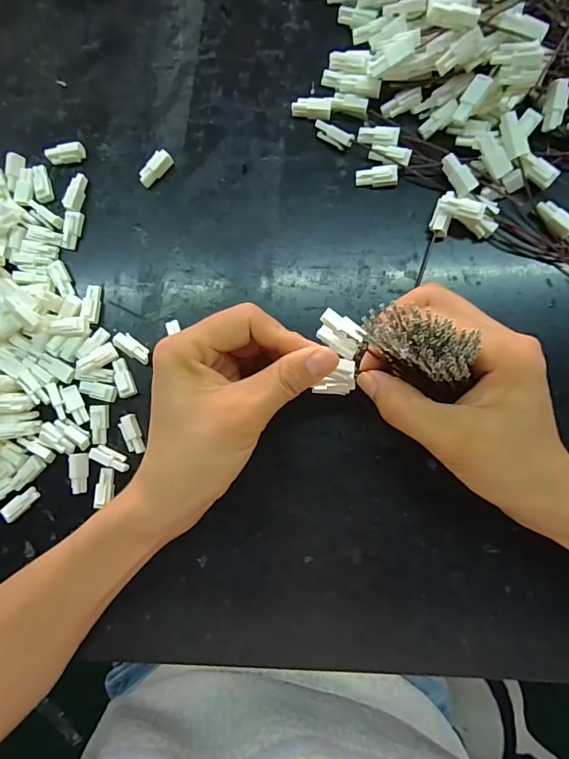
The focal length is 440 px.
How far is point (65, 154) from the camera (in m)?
0.30
